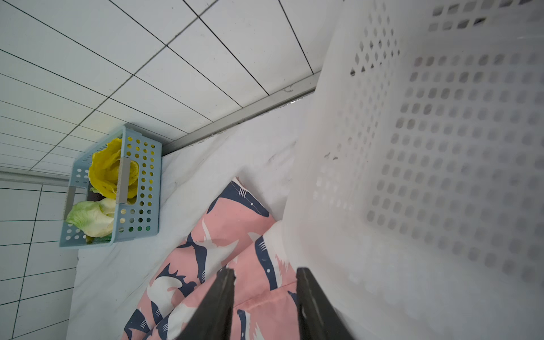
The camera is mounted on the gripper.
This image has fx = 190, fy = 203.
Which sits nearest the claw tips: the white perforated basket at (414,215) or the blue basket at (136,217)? white perforated basket
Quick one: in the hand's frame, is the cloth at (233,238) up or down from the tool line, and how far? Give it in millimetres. 131 down
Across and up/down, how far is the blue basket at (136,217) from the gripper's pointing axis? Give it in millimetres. 243 to the left / 143 down
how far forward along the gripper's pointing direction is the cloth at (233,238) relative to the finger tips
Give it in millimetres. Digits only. 155
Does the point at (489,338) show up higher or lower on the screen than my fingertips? lower
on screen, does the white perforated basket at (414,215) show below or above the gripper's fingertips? above
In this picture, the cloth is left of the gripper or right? left
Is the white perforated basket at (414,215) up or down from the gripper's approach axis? down
